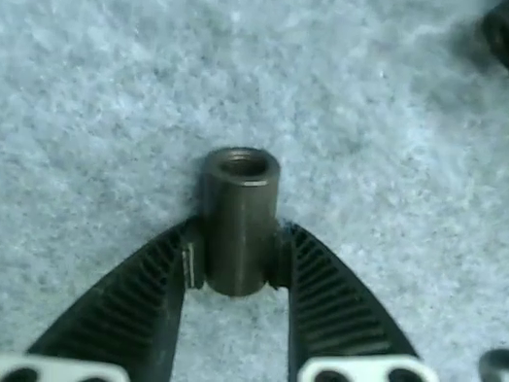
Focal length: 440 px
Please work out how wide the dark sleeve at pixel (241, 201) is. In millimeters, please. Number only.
19
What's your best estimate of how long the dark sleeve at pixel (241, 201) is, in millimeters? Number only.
38
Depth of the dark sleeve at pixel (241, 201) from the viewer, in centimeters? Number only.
9.8
